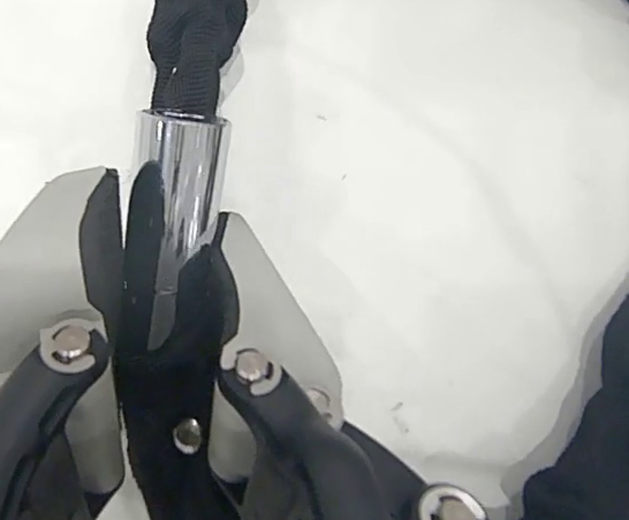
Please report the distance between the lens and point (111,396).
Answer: Point (111,396) sits about 3.4 inches away.
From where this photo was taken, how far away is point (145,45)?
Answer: 5.8 inches from the camera.
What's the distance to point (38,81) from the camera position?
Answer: Roughly 5.5 inches.
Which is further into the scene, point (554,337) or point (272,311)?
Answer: Point (554,337) is further.
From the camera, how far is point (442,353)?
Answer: 5.7 inches.
